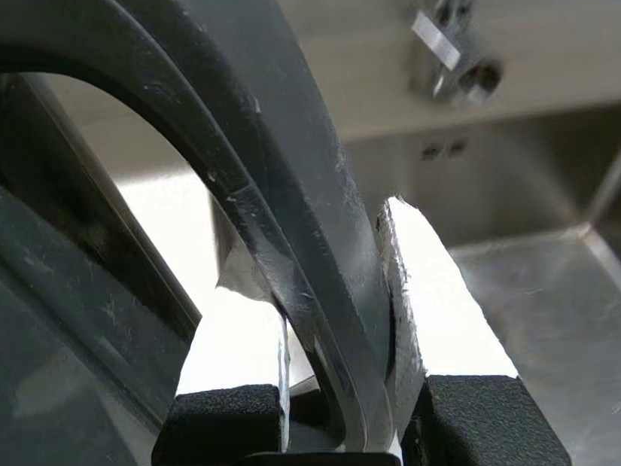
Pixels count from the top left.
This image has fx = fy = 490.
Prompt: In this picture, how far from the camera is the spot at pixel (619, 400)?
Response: 0.549 m

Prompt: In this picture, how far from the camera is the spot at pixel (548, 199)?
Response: 0.624 m

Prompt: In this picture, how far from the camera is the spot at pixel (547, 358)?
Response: 0.583 m

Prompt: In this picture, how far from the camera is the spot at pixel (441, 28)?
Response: 0.466 m

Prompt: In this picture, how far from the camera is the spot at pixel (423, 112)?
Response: 0.510 m

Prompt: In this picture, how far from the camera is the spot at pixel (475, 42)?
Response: 0.555 m

